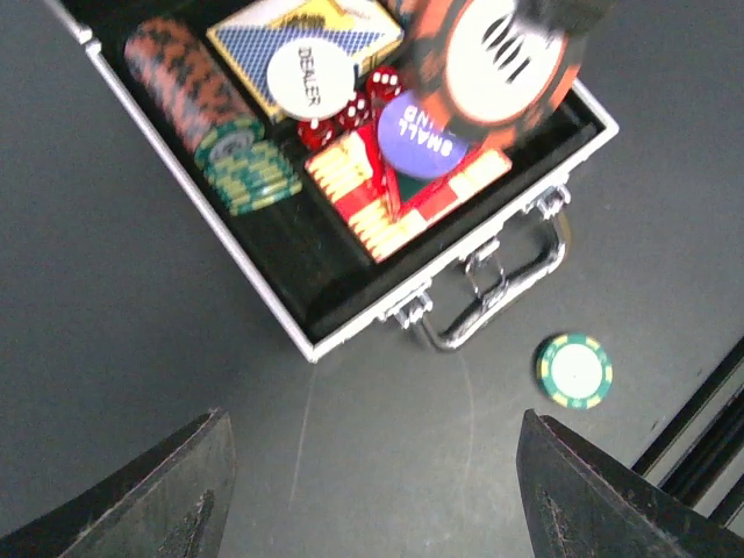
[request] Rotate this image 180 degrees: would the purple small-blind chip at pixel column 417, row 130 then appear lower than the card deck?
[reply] no
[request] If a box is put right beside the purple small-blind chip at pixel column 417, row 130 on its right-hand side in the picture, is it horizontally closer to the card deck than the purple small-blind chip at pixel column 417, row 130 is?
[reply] no
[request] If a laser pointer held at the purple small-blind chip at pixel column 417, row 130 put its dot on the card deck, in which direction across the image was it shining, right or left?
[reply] left
